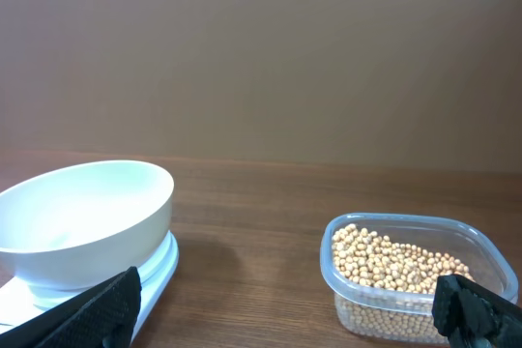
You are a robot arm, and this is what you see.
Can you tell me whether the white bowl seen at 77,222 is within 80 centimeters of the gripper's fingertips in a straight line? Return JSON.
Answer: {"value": true}
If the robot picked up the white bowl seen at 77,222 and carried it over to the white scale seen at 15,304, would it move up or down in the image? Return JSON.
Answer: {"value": "down"}
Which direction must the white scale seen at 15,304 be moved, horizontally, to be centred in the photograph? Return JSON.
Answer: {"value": "right"}
